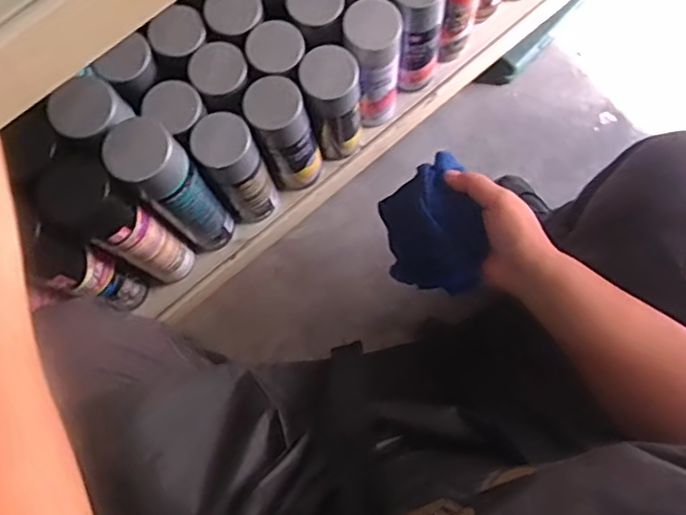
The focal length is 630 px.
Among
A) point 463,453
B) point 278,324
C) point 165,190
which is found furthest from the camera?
point 278,324

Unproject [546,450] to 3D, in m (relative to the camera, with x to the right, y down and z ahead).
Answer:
(0.145, 0.137, 0.449)

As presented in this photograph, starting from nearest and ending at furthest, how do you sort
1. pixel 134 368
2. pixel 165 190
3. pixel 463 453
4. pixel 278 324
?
pixel 463 453, pixel 134 368, pixel 165 190, pixel 278 324

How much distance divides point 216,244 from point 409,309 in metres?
0.308

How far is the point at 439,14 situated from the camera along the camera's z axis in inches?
28.12

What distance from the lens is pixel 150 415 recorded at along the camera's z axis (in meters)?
0.503

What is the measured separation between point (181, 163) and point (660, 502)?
0.481m

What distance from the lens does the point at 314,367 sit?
59.9 cm

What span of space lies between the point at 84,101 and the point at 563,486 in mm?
502

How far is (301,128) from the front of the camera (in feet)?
2.291

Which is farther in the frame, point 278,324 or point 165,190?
point 278,324

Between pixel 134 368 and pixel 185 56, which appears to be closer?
pixel 134 368

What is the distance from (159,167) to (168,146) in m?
0.021

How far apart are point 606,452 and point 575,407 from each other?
131 millimetres

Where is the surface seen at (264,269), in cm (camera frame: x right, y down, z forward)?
(-11.8, 1.8, 94.4)

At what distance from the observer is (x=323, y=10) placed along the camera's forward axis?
2.171 ft

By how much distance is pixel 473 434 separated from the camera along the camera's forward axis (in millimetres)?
472

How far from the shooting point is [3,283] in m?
0.278

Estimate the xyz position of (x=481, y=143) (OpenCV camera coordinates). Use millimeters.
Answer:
(231, -190, 1034)

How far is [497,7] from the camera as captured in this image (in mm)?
850

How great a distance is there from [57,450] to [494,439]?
0.299m

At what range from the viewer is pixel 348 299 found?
952mm

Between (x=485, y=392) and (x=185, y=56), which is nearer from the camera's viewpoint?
(x=485, y=392)
